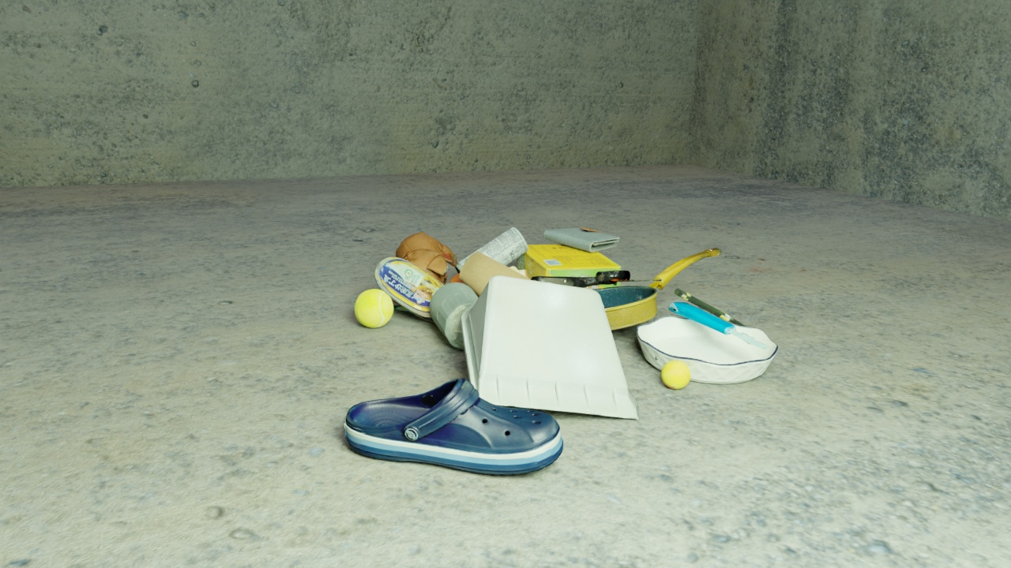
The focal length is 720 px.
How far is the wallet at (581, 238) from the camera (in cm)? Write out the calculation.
Edges: (546, 229), (613, 246)
True size parallel to the image plane ≈ 14.8 cm
Size in pixels = √((613 − 546)² + (246 − 229)²) = 69 px
Distance from the camera = focal length × true size / size in pixels = 720 × 14.8 / 69 = 154.4 cm
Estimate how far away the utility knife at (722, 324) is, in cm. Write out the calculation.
Edges: (670, 305), (767, 346)
True size parallel to the image plane ≈ 16.2 cm
Size in pixels = √((767 − 670)² + (346 − 305)²) = 105 px
Distance from the camera = focal length × true size / size in pixels = 720 × 16.2 / 105 = 111.1 cm
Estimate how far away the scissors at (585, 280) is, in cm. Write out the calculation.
Edges: (532, 278), (653, 280)
True size parallel to the image plane ≈ 18.4 cm
Size in pixels = √((653 − 532)² + (280 − 278)²) = 121 px
Distance from the camera = focal length × true size / size in pixels = 720 × 18.4 / 121 = 109.5 cm
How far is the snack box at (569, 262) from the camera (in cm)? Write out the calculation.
Edges: (519, 258), (615, 273)
True size parallel to the image plane ≈ 19.9 cm
Size in pixels = √((615 − 519)² + (273 − 258)²) = 97 px
Distance from the camera = focal length × true size / size in pixels = 720 × 19.9 / 97 = 147.7 cm
